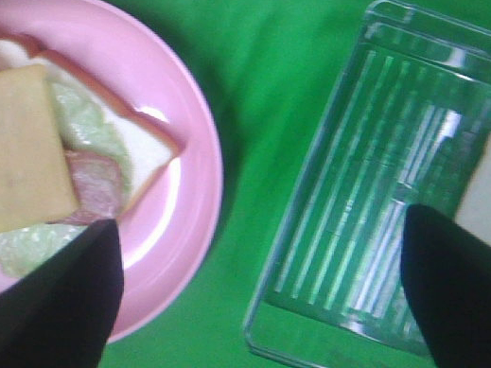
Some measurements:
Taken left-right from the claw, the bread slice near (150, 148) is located 5.5 centimeters left.
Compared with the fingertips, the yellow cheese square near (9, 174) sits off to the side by 13.1 centimeters left.
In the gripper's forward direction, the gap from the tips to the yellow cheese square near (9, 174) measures 13.7 centimeters.
